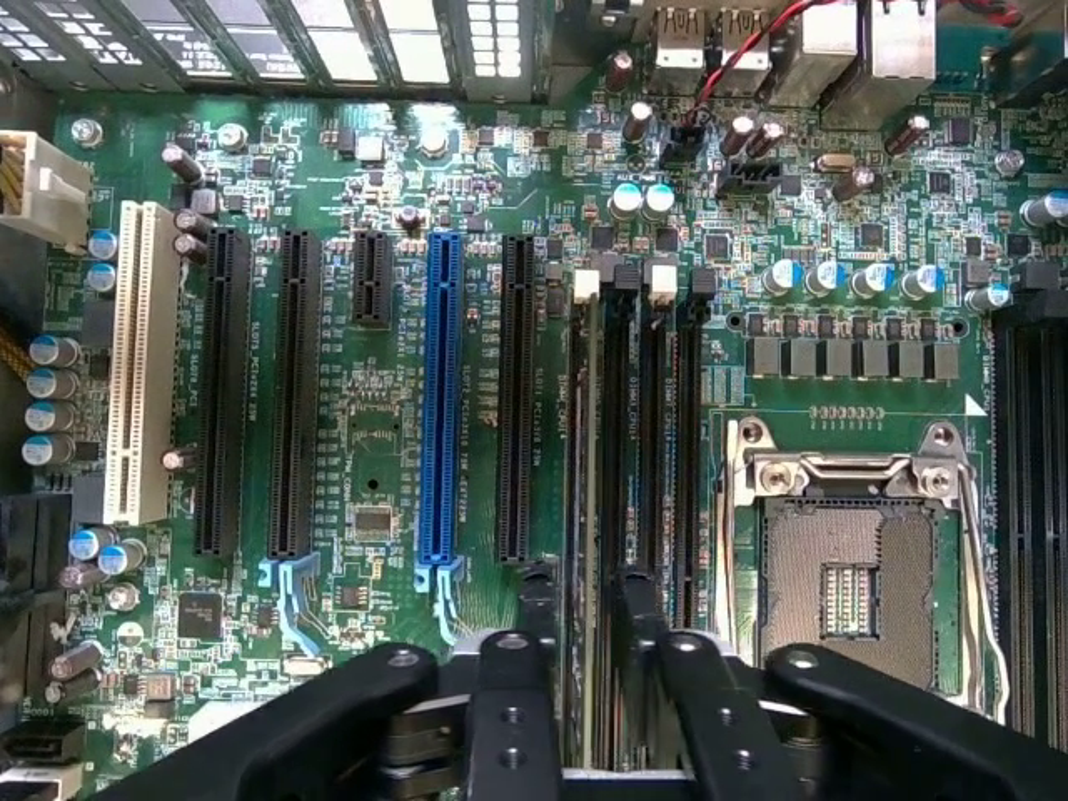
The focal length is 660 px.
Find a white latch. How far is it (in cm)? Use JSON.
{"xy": [586, 284], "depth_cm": 17.1}
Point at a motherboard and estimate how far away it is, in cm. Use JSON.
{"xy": [384, 501], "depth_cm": 18.5}
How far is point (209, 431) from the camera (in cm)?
17.6
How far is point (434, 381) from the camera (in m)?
0.178
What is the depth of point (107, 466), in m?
0.169
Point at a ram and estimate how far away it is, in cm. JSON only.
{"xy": [578, 501], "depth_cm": 18.4}
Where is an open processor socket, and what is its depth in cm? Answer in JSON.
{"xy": [853, 568], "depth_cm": 18.4}
